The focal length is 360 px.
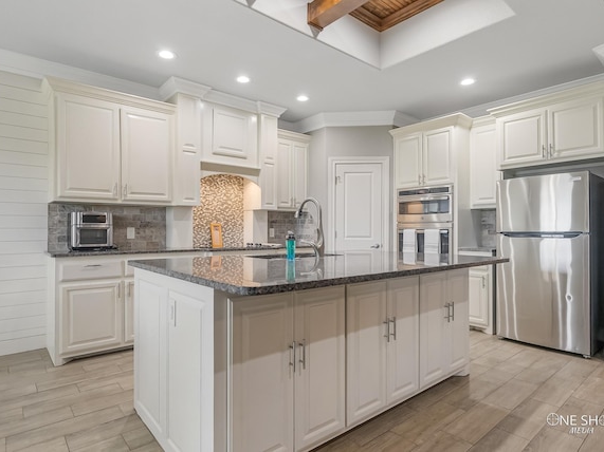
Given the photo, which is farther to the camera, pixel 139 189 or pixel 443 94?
pixel 443 94

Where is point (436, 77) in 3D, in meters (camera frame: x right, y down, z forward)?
(1.41, -1.56, 3.81)

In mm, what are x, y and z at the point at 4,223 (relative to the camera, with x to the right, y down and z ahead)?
(-2728, -24, 3236)

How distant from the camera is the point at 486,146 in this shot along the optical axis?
14.1ft

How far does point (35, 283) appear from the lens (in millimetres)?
3406

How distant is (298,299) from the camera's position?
1688 millimetres

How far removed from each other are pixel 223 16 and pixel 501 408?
332 centimetres

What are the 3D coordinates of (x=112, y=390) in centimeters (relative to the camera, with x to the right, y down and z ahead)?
(-135, 117, 253)

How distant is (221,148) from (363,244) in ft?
7.64

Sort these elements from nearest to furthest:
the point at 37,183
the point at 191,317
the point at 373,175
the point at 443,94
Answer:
1. the point at 191,317
2. the point at 37,183
3. the point at 443,94
4. the point at 373,175

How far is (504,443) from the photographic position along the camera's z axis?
194 cm

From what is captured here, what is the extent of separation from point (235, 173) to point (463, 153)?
279cm

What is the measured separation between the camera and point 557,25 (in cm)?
283

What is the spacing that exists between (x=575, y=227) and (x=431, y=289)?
6.02 feet

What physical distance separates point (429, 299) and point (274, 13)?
237 centimetres

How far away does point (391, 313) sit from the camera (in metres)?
2.14

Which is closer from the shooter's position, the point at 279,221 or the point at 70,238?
the point at 70,238

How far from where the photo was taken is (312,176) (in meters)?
5.29

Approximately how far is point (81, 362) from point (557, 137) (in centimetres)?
486

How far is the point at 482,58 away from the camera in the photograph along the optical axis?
11.1ft

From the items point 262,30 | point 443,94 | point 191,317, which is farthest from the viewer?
point 443,94

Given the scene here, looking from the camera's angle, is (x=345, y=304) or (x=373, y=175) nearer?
(x=345, y=304)

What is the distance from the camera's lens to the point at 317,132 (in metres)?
5.25
